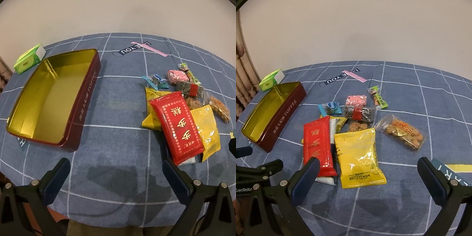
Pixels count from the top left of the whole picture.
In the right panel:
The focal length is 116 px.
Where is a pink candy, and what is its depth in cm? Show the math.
Pixel: (356, 101)
Opposite edges: (345, 101), (366, 101)
Apparent span = 366 - 345 = 21 px
Real span: about 4.9 cm
Depth = focal length * real span / apparent span = 116 * 4.9 / 21 = 27.1 cm
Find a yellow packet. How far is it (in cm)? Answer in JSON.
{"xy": [359, 158], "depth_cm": 17.5}
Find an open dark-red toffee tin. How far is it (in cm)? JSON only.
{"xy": [282, 117], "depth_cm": 25.3}
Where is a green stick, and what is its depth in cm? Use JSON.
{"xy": [378, 98], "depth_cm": 27.9}
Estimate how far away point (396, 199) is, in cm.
15.3
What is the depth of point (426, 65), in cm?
41.1
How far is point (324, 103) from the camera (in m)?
0.302
